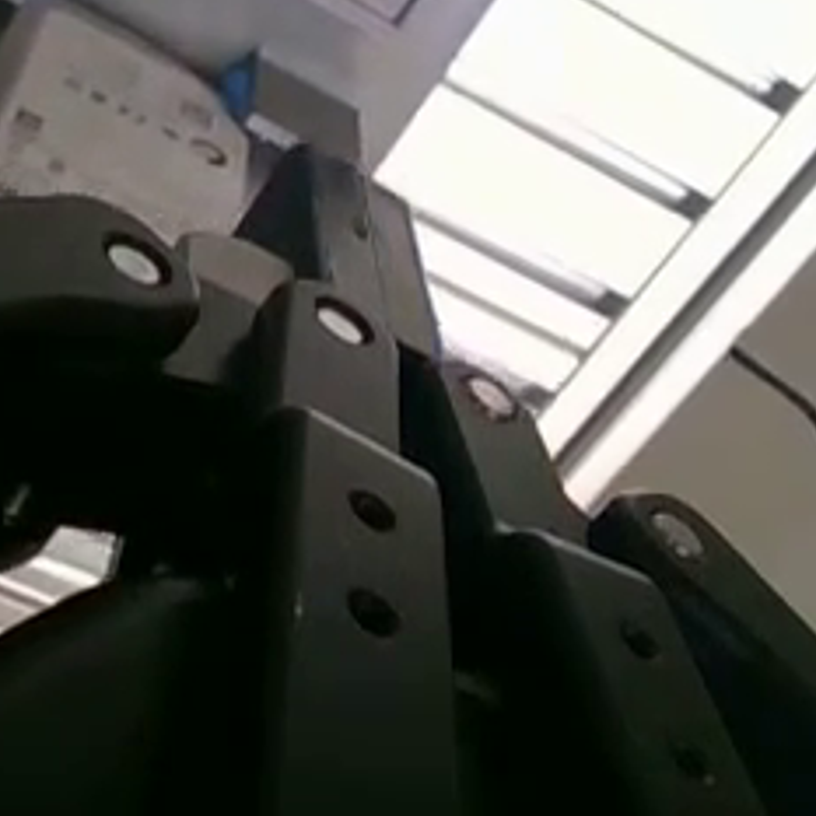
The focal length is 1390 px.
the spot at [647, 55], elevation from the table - 0.0 centimetres.
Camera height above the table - 34.4 centimetres.
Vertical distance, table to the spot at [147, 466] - 25.9 centimetres.
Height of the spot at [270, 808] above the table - 30.4 centimetres.
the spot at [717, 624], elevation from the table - 27.1 centimetres.
